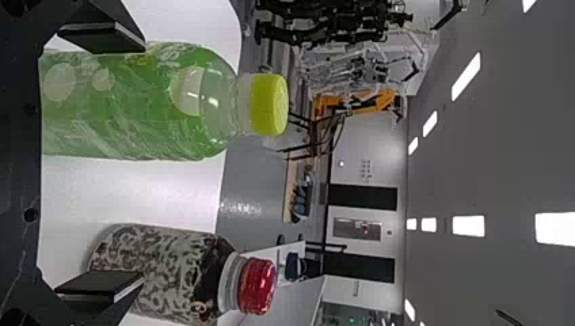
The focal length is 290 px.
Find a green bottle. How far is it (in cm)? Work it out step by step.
Position in the image: (159, 105)
Edges: (164, 44), (164, 159)
Size in pixels = 159 − 44 = 115 px
Real size ≈ 5.5 cm
Distance = focal length × real size ÷ size in pixels = 290 × 5.5 ÷ 115 = 13.9 cm
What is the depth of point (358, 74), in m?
3.583
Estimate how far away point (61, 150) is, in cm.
15.7
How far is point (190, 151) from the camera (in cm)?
14.2
